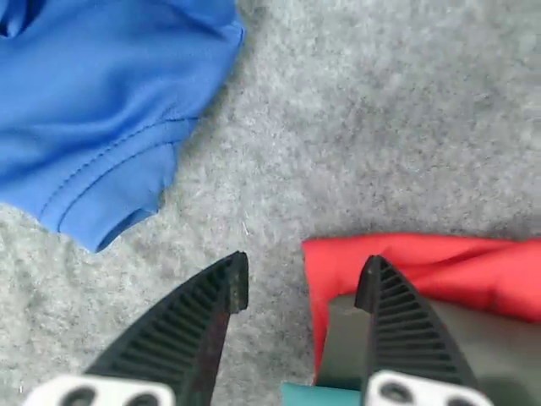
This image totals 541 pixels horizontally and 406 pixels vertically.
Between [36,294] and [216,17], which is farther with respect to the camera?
[36,294]

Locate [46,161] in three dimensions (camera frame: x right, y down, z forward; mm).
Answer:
(-85, -15, 141)

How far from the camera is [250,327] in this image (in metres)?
0.213

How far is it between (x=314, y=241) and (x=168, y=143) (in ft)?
0.275

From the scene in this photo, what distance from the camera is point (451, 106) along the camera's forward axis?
17.3 centimetres

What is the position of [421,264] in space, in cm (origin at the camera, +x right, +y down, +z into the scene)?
(7.0, 3.0, 18.8)

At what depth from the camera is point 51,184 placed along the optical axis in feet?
0.461

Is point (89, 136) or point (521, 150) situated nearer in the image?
point (89, 136)

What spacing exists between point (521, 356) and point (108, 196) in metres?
0.180

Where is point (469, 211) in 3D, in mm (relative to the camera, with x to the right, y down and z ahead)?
(96, 4, 192)

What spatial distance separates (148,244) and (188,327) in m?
0.108

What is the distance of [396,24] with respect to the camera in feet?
0.522

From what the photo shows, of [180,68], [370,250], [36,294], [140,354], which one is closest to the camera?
[140,354]

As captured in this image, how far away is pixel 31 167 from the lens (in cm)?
14.1

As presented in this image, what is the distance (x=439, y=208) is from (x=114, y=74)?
6.14 inches

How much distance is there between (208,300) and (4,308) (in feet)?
0.533

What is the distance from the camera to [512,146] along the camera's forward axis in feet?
0.593

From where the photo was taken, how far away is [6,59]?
0.419 feet

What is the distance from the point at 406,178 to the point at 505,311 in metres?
0.079

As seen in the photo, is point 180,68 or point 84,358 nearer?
point 180,68

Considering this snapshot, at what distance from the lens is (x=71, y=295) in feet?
0.661

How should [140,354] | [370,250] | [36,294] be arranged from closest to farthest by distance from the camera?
[140,354] → [370,250] → [36,294]

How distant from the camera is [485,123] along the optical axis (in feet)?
0.578
